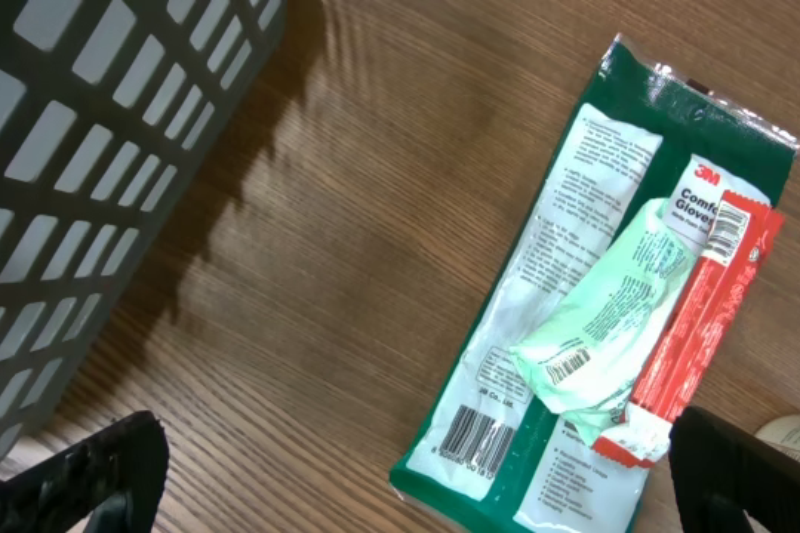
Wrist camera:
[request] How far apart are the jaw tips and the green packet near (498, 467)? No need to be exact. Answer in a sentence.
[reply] The green packet near (498, 467) sits 20 centimetres from the gripper's fingertips.
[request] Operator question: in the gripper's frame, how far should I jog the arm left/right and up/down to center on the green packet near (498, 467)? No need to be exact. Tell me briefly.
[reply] The gripper should go 4 centimetres right and 15 centimetres down.
